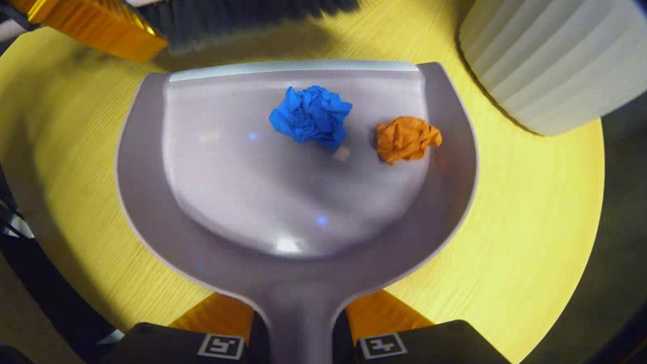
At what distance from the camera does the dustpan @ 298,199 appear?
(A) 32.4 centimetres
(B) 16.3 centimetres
(B)
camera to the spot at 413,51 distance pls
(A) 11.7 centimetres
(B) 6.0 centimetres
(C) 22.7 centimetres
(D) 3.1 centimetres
(C)
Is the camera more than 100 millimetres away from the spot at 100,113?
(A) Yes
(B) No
(A)
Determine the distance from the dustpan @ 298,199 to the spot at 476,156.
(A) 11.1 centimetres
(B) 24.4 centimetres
(A)
